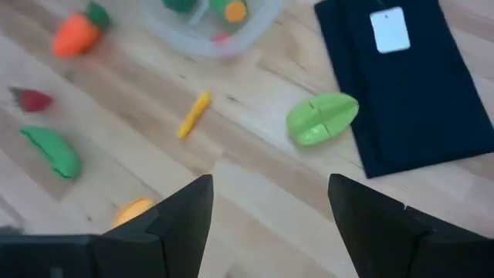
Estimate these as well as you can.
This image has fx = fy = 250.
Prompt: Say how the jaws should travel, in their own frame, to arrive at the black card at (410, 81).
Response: right 0.168 m, up 0.021 m and forward 0.184 m

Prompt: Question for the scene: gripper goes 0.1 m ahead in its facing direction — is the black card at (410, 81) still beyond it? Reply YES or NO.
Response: YES

